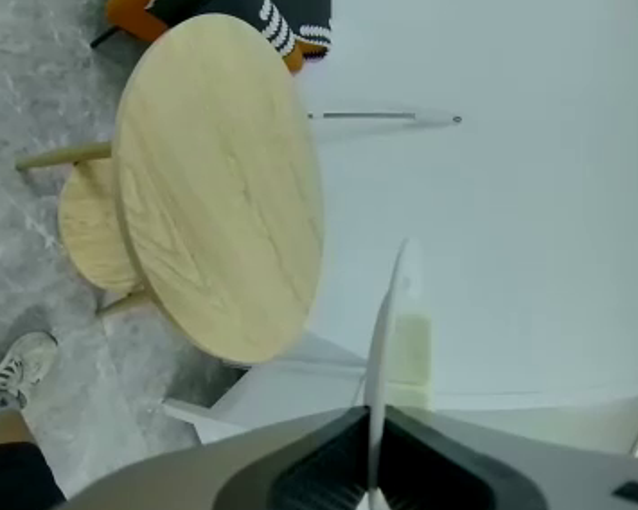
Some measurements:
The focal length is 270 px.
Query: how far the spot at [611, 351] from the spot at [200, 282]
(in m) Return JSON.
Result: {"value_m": 1.506}
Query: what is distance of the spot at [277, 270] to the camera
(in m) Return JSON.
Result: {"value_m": 0.492}
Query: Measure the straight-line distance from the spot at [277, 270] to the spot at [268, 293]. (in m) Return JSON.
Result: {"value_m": 0.053}
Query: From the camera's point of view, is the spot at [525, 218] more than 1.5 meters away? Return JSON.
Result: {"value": false}
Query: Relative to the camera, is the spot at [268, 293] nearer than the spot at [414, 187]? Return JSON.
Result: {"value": true}
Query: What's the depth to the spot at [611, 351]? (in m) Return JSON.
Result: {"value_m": 0.714}
